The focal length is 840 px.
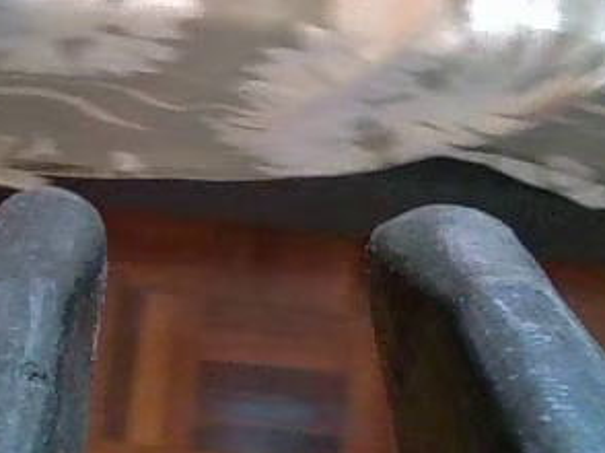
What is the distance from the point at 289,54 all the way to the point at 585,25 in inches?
4.23

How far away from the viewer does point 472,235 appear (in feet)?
0.299

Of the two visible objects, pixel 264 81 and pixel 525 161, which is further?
pixel 525 161

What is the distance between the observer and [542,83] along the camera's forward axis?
33.3 cm

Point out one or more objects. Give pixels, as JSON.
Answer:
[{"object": "wooden floor", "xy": [217, 381]}]

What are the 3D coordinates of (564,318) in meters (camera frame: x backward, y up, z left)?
(-0.076, -0.008, -0.022)

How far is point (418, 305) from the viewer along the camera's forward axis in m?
0.089

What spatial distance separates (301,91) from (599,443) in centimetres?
27.7

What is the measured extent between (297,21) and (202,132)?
8.3cm

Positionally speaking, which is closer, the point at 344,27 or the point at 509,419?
the point at 509,419

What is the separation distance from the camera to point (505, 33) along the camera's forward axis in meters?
0.314

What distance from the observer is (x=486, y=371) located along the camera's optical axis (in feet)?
0.233

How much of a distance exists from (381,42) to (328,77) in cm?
2.5

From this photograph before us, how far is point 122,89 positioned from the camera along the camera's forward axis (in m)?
0.324

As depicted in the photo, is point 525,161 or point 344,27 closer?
point 344,27

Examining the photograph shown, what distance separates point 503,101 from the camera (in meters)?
0.343

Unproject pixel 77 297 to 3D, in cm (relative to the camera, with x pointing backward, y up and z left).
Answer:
(-7.7, -0.7, 2.1)

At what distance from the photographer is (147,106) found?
13.32 inches
